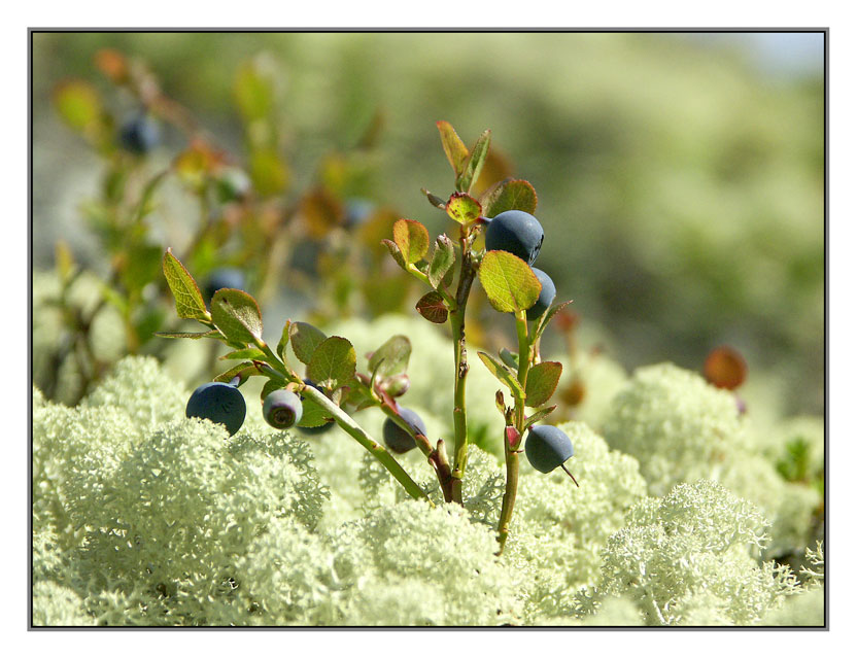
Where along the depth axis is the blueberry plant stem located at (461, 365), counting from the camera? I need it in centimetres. Approximately 17.4 cm.
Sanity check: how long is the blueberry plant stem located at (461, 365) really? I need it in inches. Maybe 1.4 in.
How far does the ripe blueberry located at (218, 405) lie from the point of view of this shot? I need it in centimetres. It's roughly 17.5 cm from the lens.
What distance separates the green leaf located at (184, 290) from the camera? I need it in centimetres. Depth: 17.4 cm.
